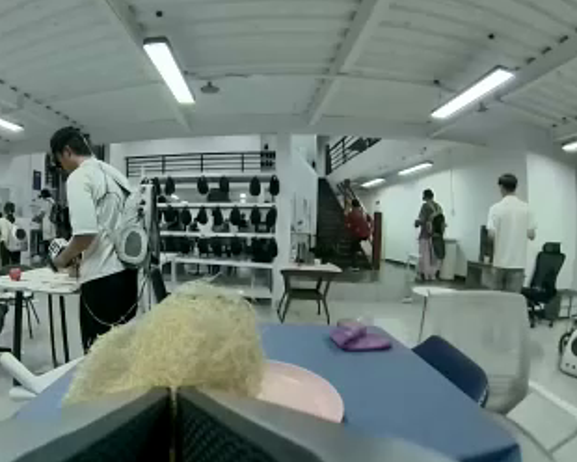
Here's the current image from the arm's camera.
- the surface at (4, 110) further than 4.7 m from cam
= No
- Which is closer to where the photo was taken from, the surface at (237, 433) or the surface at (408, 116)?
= surface at (237, 433)
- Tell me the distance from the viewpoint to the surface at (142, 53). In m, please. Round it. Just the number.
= 2.0
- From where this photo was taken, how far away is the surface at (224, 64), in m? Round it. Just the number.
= 2.6
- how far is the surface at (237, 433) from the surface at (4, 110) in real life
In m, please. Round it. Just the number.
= 4.4
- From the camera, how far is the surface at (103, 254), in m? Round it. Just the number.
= 1.1
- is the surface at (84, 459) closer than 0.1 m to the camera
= Yes
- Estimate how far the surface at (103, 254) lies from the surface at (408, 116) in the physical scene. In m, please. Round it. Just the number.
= 4.2
